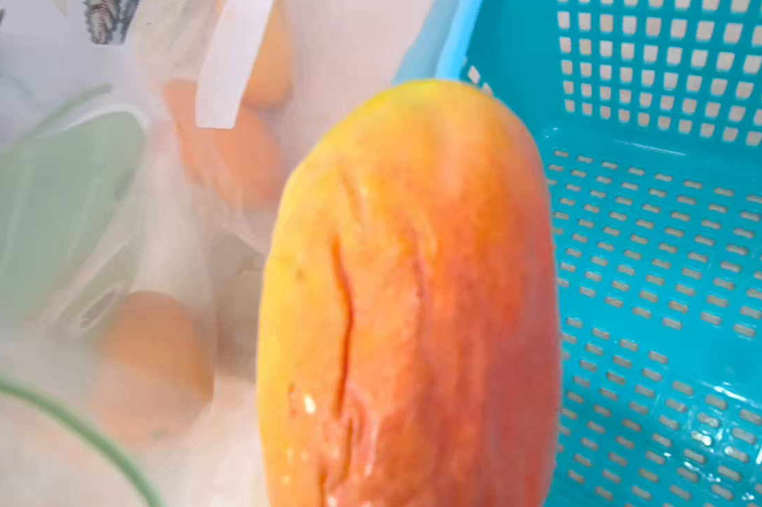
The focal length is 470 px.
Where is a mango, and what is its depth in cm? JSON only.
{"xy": [410, 318], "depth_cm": 6.4}
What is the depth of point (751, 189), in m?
0.233
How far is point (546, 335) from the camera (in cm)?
7.7
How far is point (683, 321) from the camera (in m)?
0.234
